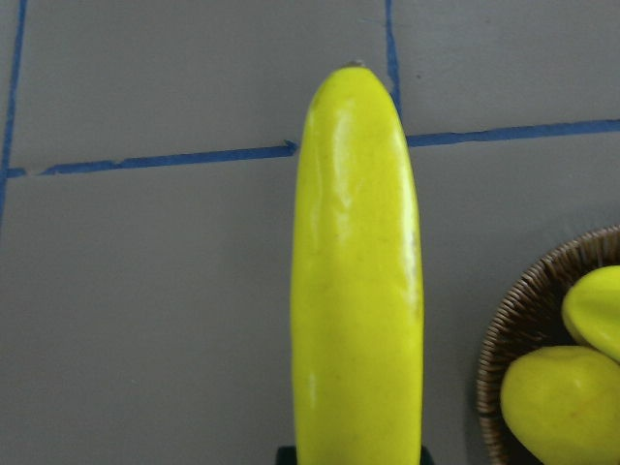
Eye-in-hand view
camera to point (248, 408) distance pls
(in cm) No need to be exact. Answer in a sentence.
That's 37 cm.
Let me check the distance from point (266, 169) to point (430, 222). (in cm) No need to be exact. Tell me briefly.
Close to 15 cm.
Is it more than 100 cm from the camera to point (365, 32)? (yes/no)
no
